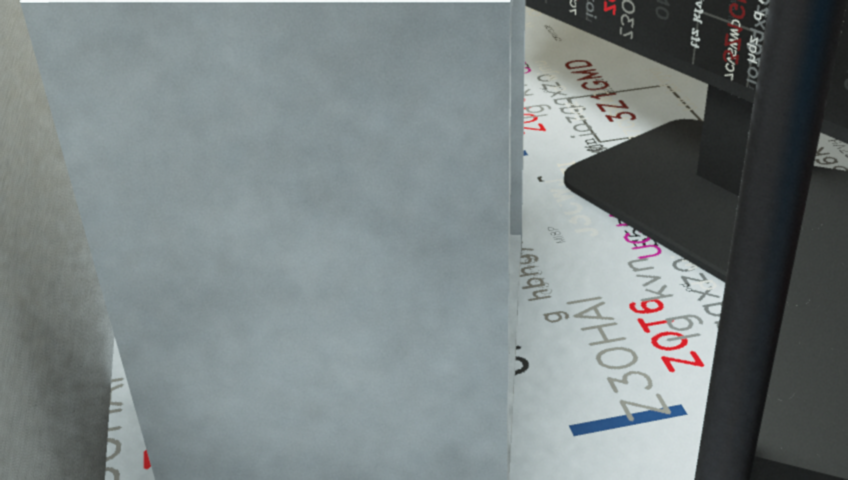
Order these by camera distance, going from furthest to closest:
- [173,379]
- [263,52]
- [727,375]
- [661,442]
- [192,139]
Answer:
[661,442] → [173,379] → [192,139] → [263,52] → [727,375]

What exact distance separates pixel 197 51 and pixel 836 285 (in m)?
0.26

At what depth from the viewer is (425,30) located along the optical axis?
0.39 meters

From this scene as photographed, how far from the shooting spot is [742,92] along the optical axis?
2.520ft

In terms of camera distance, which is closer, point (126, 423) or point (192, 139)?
point (192, 139)

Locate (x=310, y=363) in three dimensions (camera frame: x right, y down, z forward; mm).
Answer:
(-56, 61, 496)

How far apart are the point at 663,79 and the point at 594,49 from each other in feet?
0.33

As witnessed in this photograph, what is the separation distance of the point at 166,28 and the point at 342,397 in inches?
8.05

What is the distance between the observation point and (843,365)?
0.33m

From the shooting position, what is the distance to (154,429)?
0.54 meters

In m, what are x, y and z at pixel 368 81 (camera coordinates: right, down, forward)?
(-0.022, -0.064, 0.405)

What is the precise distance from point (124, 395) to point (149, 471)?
76 millimetres

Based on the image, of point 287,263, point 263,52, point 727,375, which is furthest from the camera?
point 287,263

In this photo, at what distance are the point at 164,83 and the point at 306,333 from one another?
139 mm

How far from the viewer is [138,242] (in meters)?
0.46

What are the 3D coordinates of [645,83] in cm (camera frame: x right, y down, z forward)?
(22.6, -16.0, 102.4)

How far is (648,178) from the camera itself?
85.2cm

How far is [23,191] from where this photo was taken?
0.52m

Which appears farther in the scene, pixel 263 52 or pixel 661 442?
pixel 661 442

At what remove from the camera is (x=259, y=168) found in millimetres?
434

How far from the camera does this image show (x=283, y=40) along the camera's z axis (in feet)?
1.31

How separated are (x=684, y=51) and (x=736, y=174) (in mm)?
109

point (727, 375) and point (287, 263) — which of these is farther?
point (287, 263)
